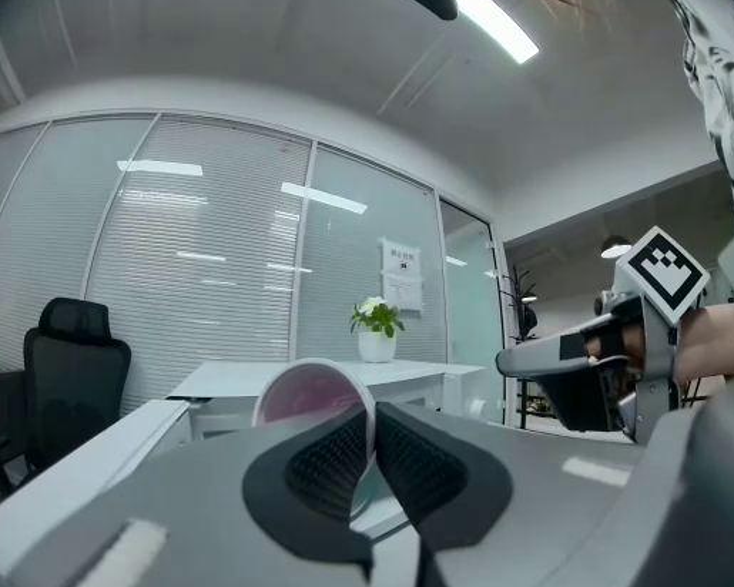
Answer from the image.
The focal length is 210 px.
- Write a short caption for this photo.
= Gripper holding a cup in an office
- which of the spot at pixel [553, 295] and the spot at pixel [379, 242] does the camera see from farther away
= spot at pixel [553, 295]
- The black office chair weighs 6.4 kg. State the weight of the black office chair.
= 6.4 kg
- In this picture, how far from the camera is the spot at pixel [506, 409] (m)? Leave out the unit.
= 1.84
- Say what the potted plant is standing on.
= A white table
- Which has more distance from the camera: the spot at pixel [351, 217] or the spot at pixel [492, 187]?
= spot at pixel [492, 187]
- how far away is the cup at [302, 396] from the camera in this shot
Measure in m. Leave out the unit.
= 0.12
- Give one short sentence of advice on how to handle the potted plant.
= Lift it by its pot and keep it upright so that the soil doesn't spill.
